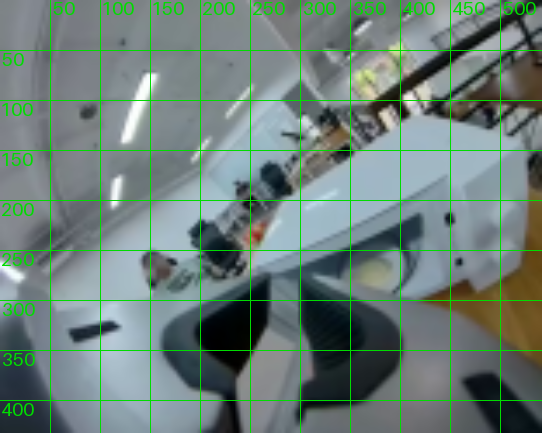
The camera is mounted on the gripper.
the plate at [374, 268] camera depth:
0.3 m
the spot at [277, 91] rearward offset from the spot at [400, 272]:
3.9 m
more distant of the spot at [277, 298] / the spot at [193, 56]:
the spot at [193, 56]
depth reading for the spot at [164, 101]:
2.8 m
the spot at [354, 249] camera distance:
0.5 m
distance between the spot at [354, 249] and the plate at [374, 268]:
0.1 m
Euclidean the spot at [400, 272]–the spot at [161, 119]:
4.6 m
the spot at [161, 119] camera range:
3.2 m
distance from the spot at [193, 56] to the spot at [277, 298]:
3.7 m
